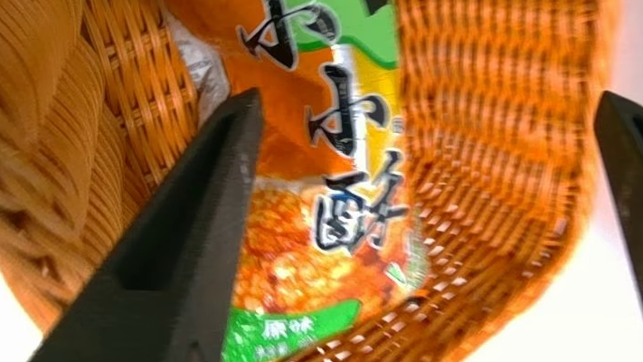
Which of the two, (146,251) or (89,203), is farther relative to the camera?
(89,203)

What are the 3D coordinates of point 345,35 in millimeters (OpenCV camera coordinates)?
(6, -35, 141)

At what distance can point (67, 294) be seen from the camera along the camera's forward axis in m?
0.121

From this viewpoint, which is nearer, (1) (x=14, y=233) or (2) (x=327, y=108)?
(1) (x=14, y=233)

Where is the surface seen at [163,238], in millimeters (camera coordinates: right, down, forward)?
(-23, 8, 89)

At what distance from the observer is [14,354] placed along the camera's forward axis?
22.1 cm

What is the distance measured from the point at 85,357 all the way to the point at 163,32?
0.140 m

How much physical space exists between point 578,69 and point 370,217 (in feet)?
0.351

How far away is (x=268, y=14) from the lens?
5.43 inches

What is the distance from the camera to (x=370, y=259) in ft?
0.558

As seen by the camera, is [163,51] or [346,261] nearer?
[346,261]

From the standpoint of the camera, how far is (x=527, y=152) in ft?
0.789

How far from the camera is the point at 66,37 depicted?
15.0 centimetres

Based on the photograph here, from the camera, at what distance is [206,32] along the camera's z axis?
154 millimetres

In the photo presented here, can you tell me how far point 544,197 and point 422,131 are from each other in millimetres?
63

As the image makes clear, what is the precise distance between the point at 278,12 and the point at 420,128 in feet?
0.481

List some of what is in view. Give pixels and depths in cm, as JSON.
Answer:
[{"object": "orange wicker basket", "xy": [507, 36], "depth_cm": 21.8}]

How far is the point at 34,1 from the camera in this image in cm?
12.7
